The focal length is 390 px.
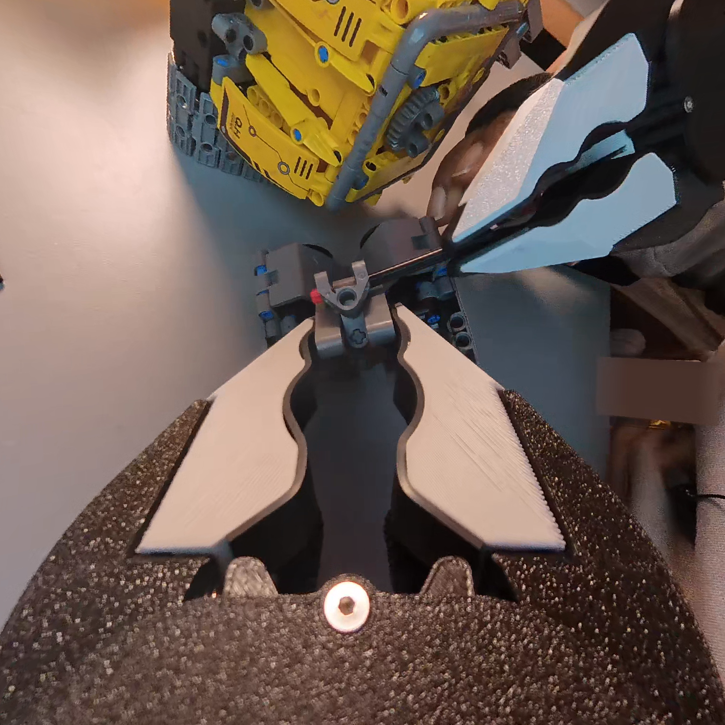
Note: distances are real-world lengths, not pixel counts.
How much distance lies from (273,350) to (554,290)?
270mm

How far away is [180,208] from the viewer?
194 mm

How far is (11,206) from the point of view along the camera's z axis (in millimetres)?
159

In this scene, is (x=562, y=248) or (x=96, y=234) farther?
(x=96, y=234)

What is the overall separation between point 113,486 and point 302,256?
0.340ft

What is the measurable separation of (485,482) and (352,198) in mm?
153

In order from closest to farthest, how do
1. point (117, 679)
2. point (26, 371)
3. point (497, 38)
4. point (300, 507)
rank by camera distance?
point (117, 679) → point (300, 507) → point (26, 371) → point (497, 38)

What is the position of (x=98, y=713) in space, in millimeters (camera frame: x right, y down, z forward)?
(-29, 38, 43)

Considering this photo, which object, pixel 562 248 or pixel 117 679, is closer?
pixel 117 679

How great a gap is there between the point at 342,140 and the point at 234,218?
73 mm

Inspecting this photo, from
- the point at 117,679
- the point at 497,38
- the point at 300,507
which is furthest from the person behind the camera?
the point at 497,38

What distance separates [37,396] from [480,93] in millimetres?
442

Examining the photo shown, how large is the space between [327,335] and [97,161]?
0.159 metres

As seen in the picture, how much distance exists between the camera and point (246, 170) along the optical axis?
215mm

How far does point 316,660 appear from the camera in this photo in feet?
0.156

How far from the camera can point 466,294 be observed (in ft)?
0.858

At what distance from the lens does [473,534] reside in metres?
0.065

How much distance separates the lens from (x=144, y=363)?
15.7 centimetres

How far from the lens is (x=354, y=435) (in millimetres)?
184

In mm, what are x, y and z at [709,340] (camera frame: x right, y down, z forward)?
(283, -18, 324)

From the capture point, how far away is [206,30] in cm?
15.7

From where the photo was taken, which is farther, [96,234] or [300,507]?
[96,234]

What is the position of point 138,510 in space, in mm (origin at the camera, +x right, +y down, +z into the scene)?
(-39, 26, 68)
